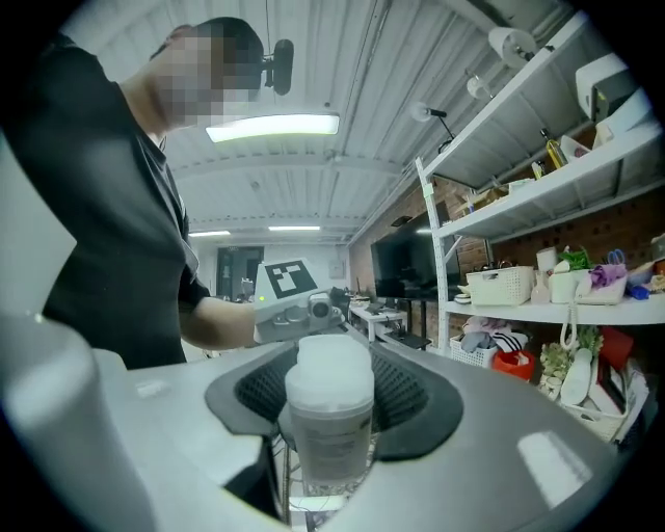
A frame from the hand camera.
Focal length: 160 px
distance from camera to the point at <286, 171>? Reply in plain English.
Looking through the camera, the point at <286, 171> is about 2.11m away.

Please report the distance between the lens and the point at <392, 314>. Reply in plain English.
The image puts the point at <392, 314> at a depth of 1.90m.

What's the camera's distance to the point at <321, 253>? Reply in plain English.
The distance between the lens and the point at <321, 253> is 5.05m.

From this vantage point, how far off is the point at <323, 134>? Reply in plain English.
From the viewpoint of this photo, the point at <323, 134> is 1.51m away.

Estimate the true distance between the point at <363, 298> and the point at <323, 134>. Reply in plain English.
distance from the point at <363, 298> to the point at <323, 134> is roughly 2.83m

